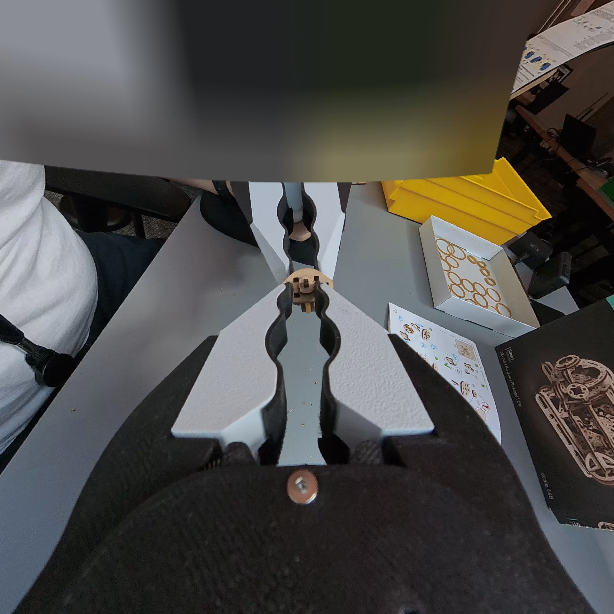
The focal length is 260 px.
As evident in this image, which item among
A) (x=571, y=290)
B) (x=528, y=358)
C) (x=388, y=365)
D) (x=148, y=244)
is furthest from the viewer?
(x=571, y=290)

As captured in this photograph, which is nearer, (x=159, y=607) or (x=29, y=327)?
(x=159, y=607)

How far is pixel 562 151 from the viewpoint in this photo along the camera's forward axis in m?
1.794

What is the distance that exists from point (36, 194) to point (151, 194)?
21.7cm

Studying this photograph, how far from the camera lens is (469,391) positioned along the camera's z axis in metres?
0.299

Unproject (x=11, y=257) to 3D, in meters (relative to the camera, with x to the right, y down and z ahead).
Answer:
(-0.245, -0.041, 0.213)

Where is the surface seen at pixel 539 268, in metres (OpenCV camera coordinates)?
(0.499, -0.084, 0.554)

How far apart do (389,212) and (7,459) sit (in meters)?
0.585

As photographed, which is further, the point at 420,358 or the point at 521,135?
the point at 521,135

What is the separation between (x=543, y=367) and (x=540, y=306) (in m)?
0.257

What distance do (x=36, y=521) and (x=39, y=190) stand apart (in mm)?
259

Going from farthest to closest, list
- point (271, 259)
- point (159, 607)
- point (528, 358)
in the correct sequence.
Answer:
point (528, 358), point (271, 259), point (159, 607)

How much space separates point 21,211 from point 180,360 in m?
0.182

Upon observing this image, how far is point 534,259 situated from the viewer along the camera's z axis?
0.558m

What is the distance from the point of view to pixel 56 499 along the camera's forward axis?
153 mm

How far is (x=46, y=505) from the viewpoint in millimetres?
150

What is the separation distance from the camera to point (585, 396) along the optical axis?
26.6cm

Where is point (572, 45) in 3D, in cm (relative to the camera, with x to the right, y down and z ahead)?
(81.2, -80.1, 78.9)

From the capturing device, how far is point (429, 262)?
41.6 cm

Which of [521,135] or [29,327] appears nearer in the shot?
[29,327]

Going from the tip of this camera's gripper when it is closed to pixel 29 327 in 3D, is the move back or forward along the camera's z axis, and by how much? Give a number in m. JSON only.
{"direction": "forward", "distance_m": 0.069}

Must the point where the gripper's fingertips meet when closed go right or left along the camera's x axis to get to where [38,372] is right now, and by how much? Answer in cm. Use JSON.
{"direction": "left", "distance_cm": 23.1}

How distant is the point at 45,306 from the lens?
0.234m

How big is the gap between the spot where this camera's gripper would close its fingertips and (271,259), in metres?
0.038

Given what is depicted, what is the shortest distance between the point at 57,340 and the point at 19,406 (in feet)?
0.208

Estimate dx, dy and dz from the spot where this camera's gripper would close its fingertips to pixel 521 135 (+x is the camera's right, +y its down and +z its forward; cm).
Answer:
(217.8, -172.3, 245.8)

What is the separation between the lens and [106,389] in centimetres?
19.0
